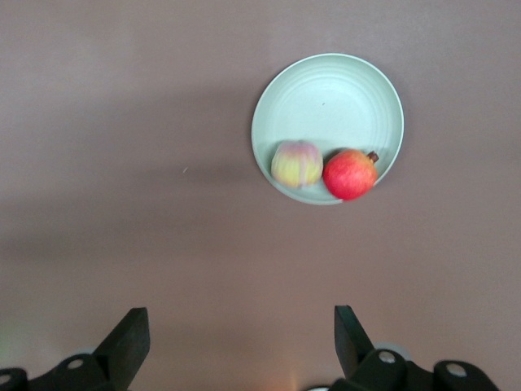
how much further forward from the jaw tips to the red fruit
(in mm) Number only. 288
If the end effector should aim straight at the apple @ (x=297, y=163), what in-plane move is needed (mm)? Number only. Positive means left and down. [-63, -74]
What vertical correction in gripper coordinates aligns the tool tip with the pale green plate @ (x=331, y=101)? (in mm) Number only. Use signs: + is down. -166
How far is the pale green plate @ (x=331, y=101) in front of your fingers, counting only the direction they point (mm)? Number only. 330
